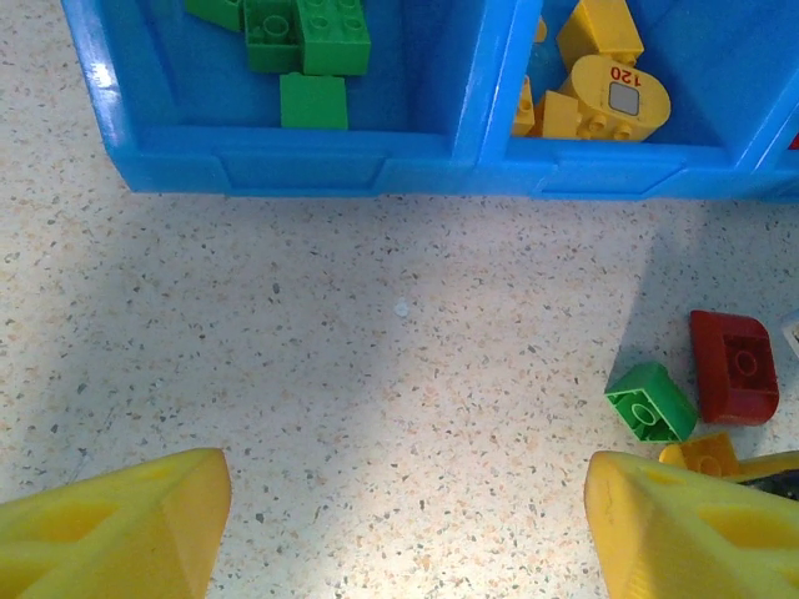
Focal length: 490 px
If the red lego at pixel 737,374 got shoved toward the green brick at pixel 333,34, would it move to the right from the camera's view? no
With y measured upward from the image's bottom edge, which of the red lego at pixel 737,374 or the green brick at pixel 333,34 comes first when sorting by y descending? the green brick
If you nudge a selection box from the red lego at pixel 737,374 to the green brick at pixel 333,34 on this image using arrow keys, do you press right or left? left
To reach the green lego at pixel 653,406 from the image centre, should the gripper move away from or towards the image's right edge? towards
